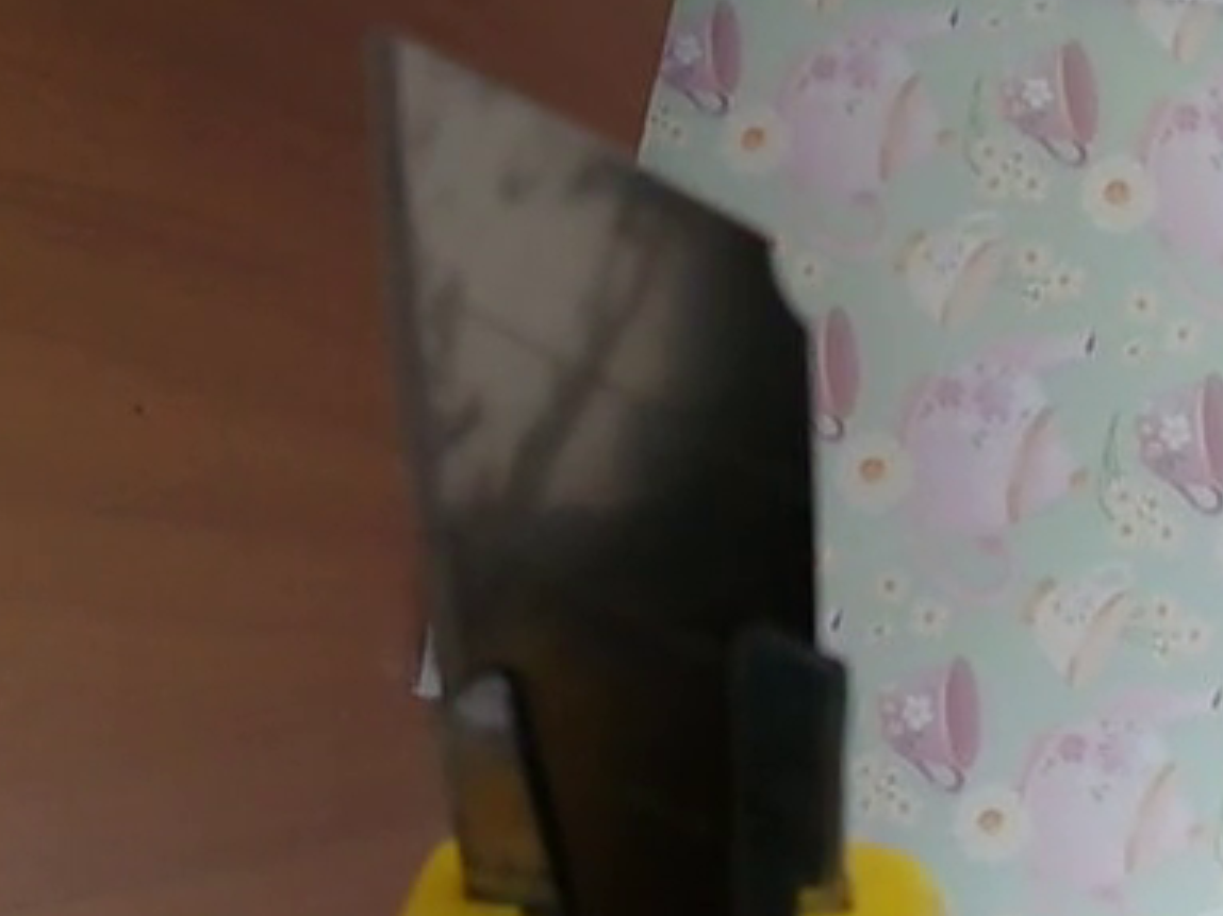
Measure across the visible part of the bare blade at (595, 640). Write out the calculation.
Physical size: about 1.9 cm
Opposite edges: (435, 653), (813, 623)
Size in the image = sqrt((813 - 435)^2 + (653 - 623)^2) = 379 px
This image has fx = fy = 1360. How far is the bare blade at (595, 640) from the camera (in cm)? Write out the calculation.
Distance = focal length * physical size / size in the image = 1360 * 1.9 / 379 = 6.8 cm
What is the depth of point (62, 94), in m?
0.32
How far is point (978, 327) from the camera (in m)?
0.68
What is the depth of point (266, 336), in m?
0.43
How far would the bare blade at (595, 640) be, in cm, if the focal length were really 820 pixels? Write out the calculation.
Distance = focal length * physical size / size in the image = 820 * 1.9 / 379 = 4.1 cm
